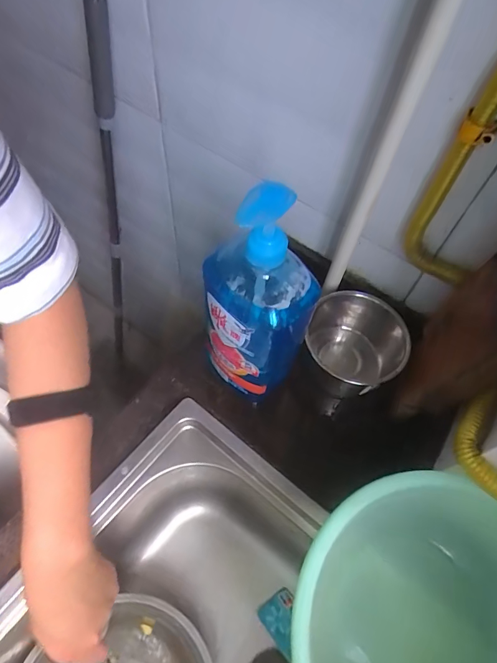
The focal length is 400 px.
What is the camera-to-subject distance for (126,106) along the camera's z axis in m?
0.658

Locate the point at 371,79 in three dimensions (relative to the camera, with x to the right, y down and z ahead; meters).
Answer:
(0.099, -0.203, 0.323)

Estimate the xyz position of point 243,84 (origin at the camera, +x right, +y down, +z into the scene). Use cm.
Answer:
(-0.6, -30.6, 49.8)

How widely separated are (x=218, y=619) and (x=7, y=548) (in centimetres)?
30.5

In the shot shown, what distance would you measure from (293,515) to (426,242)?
1.142ft

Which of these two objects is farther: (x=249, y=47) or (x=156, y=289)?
(x=156, y=289)

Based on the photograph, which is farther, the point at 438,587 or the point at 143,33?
the point at 143,33

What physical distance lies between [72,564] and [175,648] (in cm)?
29.3

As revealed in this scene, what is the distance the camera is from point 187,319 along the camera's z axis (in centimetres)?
105.9

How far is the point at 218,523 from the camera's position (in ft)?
1.937

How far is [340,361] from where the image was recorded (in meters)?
0.561

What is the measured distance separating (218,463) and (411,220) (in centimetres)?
36.4

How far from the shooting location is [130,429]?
49.8 centimetres

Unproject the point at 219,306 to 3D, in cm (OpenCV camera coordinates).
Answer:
(-2.8, -2.4, 38.3)

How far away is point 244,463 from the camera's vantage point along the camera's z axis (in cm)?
48.3

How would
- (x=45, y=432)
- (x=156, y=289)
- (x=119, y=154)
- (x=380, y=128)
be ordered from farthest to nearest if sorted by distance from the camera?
(x=156, y=289) → (x=119, y=154) → (x=380, y=128) → (x=45, y=432)

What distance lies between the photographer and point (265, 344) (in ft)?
1.241

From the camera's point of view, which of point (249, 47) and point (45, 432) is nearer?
point (45, 432)

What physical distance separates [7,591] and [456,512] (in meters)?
0.459

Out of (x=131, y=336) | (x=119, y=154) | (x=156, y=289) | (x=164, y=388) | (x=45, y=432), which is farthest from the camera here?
(x=131, y=336)

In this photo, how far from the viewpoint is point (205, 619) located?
0.561 m

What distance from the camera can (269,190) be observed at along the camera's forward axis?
0.988 ft

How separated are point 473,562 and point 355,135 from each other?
0.484m
